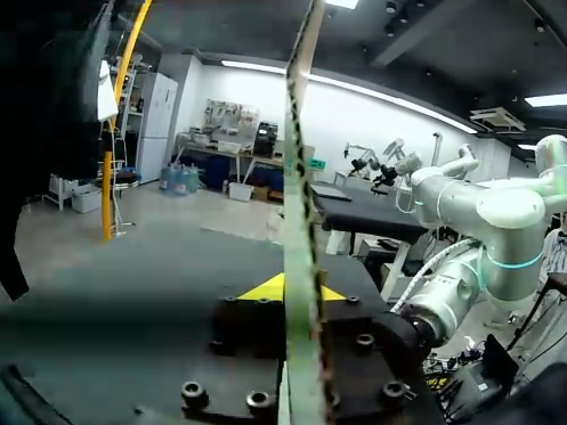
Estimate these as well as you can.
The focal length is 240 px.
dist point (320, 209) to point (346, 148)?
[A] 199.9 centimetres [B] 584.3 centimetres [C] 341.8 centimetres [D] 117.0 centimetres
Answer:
C
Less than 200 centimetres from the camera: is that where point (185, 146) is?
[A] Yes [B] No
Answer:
B
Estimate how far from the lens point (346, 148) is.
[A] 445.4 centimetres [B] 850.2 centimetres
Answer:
A
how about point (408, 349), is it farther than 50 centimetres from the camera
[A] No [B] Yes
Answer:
A
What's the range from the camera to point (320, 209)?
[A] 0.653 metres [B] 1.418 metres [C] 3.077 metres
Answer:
B
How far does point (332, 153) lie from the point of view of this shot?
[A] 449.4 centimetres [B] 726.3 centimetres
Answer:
A
